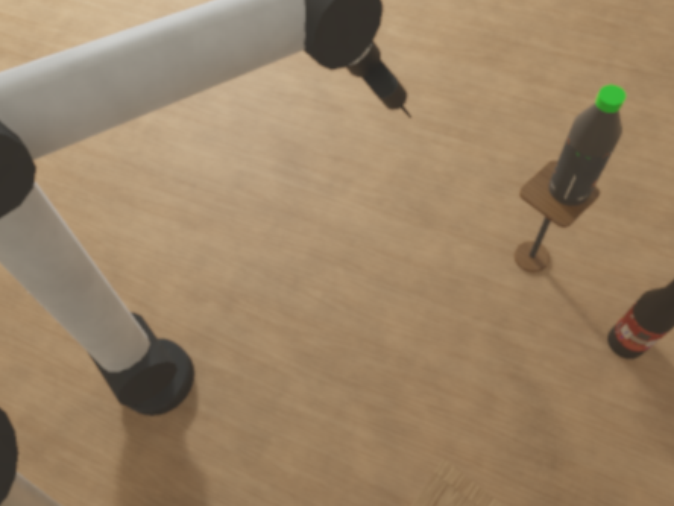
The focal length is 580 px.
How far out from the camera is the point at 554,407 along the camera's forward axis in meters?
0.880

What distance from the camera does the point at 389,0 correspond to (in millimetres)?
1340

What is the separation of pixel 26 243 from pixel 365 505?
58.0 cm

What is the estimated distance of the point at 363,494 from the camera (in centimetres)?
84.9

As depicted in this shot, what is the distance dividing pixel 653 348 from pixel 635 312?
0.468 ft

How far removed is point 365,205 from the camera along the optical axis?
1.087 metres

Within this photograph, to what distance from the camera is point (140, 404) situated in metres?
0.912

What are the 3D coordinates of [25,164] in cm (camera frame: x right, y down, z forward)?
(-25.0, -7.0, 47.7)

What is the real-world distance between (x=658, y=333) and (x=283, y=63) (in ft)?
2.977

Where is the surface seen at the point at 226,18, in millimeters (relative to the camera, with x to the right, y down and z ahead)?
(-102, -216, 550)

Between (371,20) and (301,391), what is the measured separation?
1.865 ft

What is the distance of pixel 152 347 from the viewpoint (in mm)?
845

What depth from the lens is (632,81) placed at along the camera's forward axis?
1164 millimetres

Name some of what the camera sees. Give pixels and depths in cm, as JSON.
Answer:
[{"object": "bottle", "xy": [653, 316], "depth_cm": 77.9}]

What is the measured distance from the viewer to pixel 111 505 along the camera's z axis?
2.883 ft
